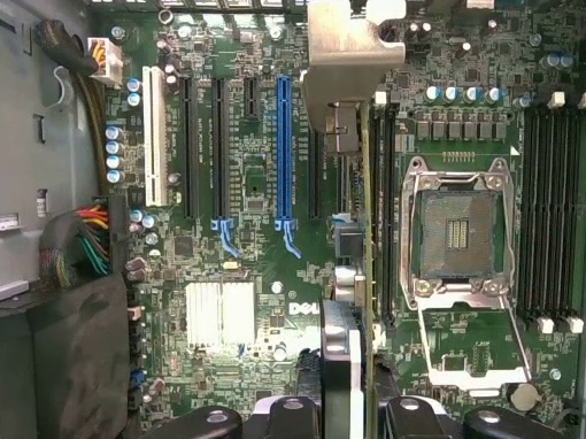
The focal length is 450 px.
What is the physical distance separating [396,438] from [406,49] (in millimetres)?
259

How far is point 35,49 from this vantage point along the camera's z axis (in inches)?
9.44

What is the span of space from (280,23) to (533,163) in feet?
0.622

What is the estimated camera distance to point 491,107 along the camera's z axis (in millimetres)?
293

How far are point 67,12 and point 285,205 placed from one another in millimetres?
169

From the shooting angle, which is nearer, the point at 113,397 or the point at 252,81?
the point at 113,397

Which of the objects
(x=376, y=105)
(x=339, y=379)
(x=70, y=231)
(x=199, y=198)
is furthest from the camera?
(x=199, y=198)

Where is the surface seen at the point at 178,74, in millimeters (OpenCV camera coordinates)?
(-73, -93, 295)

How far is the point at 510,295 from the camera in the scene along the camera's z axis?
30.0 centimetres

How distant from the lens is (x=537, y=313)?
0.956 feet

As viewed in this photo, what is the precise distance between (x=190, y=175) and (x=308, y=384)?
0.648 ft

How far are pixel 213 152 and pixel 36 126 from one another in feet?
0.322

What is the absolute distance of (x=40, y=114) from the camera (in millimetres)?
245

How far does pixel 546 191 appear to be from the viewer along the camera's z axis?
29.2 centimetres

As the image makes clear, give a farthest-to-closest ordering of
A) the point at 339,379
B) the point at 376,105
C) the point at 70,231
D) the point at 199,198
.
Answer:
the point at 199,198
the point at 376,105
the point at 70,231
the point at 339,379

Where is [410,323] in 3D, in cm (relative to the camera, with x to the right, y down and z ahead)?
(8.1, 7.1, 30.3)

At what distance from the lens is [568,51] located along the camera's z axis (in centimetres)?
29.1

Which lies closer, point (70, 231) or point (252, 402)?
point (70, 231)

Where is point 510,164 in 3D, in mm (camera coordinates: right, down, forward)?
(146, -37, 295)

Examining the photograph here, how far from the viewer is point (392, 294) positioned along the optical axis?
0.986ft

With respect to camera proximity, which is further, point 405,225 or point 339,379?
point 405,225

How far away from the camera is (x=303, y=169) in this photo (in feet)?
0.979

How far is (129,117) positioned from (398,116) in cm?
17.4
